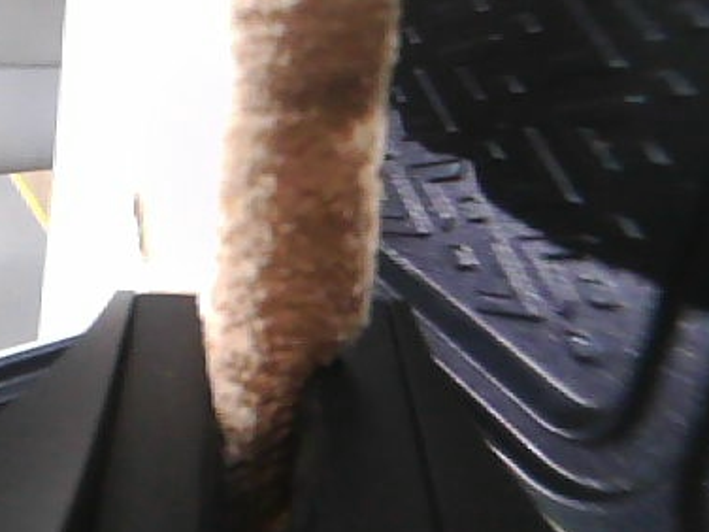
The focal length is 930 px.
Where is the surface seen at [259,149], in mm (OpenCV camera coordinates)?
(-8, -10, 82)

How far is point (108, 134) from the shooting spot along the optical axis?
0.49m

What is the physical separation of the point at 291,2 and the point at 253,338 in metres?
0.03

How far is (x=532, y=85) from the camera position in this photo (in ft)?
0.58

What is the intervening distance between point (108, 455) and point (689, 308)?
0.338 feet

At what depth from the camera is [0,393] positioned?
21.6 centimetres

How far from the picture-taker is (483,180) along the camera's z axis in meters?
0.19

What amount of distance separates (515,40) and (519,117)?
15mm

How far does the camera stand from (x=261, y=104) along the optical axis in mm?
80

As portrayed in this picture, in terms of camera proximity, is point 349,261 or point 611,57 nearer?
point 349,261

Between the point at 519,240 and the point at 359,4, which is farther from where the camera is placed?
the point at 519,240

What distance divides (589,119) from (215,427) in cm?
10.3

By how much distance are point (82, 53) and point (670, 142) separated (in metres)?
0.43

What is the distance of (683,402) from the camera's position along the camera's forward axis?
0.16 meters

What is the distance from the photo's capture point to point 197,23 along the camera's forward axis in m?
0.09

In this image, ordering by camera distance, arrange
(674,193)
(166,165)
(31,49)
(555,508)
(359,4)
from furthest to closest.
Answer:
(31,49) > (555,508) > (674,193) > (166,165) > (359,4)

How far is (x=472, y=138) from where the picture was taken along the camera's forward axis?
193 mm

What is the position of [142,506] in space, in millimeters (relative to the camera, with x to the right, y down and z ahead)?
(-18, 20, 82)

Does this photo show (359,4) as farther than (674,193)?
No

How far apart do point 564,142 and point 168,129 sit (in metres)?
0.09

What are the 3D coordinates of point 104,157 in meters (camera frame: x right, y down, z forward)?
(-0.138, -0.059, 0.503)

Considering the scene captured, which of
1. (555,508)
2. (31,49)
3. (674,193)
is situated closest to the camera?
(674,193)

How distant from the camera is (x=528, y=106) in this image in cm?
17.9
